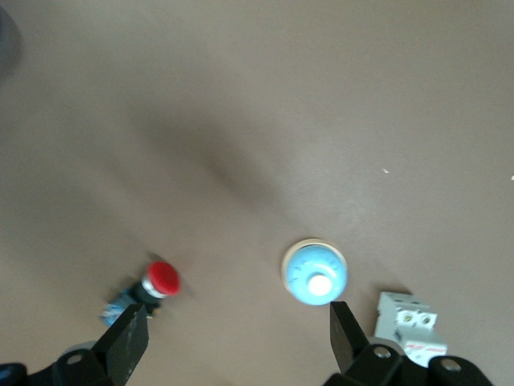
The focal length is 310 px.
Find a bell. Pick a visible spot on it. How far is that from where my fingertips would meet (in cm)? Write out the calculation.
Where the fingertips would meet: pixel (238, 307), depth ≈ 16.4 cm
Bell: pixel (314, 273), depth ≈ 28.1 cm
Ahead = object depth - fingertip depth = 28.1 - 16.4 = 11.7 cm
Right of the fingertips ≈ 6.1 cm
Down from the fingertips ≈ 1.2 cm
Distance = √(ahead² + right² + down²) = √(11.7² + 6.1² + 1.2²) = 13.2 cm
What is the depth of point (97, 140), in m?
0.305
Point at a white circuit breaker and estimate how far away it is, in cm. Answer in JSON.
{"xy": [409, 323], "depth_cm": 27.8}
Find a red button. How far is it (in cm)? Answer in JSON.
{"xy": [154, 281], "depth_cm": 29.5}
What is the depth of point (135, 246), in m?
0.320
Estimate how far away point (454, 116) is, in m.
0.294
